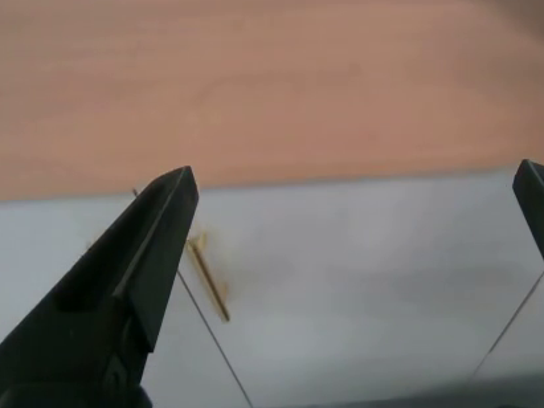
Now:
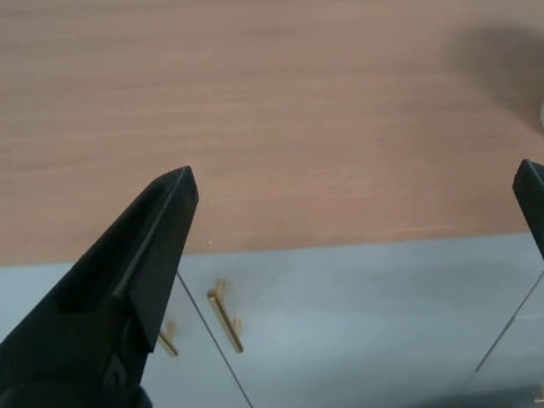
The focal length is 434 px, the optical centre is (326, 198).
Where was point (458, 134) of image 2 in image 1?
[479, 60]
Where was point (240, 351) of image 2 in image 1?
[226, 321]
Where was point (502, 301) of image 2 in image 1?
[529, 256]
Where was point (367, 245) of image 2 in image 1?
[374, 171]
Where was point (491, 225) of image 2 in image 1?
[524, 151]
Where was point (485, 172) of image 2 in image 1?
[512, 98]
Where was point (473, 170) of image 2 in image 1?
[498, 95]
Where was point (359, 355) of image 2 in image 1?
[361, 326]
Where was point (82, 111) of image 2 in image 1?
[45, 34]
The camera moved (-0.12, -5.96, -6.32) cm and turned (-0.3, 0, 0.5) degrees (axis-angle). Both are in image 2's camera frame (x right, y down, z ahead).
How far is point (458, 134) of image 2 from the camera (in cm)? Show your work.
Match in image 1: (479, 60)
Lens distortion: small
With the camera's turn undone = (479, 60) rotated by (0.3, 0, -0.5) degrees = (478, 56)
Disparity in y = 56 - 134 = -78 px
Pixels from centre = 56 - 198 = -142 px
Depth = (focal length * move down - pixels from centre * move ahead) / disparity = (434 * (-5.96) - (-142) * (-6.32)) / (-78) = (-2586.64 - 897.44) / (-78) = -3484.08 / (-78) = 44.7 cm
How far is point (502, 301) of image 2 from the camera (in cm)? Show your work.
Match in image 1: (529, 256)
Lens distortion: small
With the camera's turn undone = (529, 256) rotated by (0.3, 0, -0.5) degrees = (529, 252)
Disparity in y = 252 - 301 = -49 px
Pixels from centre = 252 - 198 = 54 px
Depth = (focal length * move down - pixels from centre * move ahead) / disparity = (434 * (-5.96) - 54 * (-6.32)) / (-49) = (-2586.64 - (-341.28)) / (-49) = -2245.36 / (-49) = 45.8 cm
